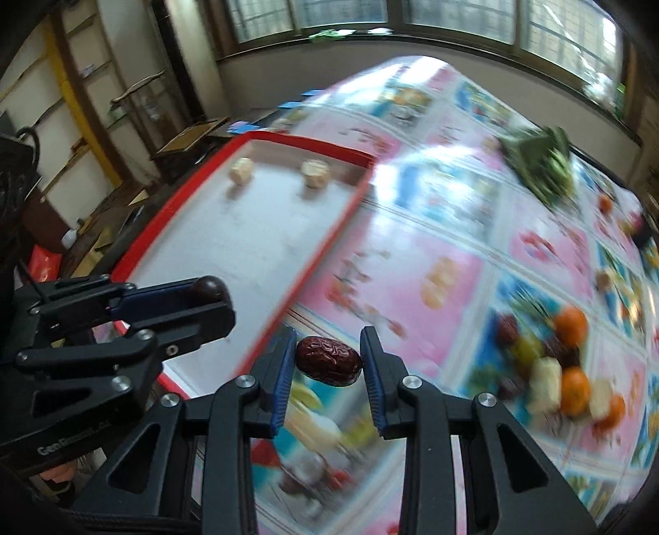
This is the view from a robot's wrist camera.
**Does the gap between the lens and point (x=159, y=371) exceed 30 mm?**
yes

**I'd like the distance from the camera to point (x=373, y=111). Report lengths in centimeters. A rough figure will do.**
Maybe 33 cm.

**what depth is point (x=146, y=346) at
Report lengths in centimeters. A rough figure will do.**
Looks like 7 cm.

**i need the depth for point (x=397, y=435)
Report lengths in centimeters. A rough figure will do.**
Somewhere near 6 cm.

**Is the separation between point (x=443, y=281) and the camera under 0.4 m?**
yes

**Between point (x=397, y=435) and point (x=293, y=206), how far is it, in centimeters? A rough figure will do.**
Looks like 24 cm.

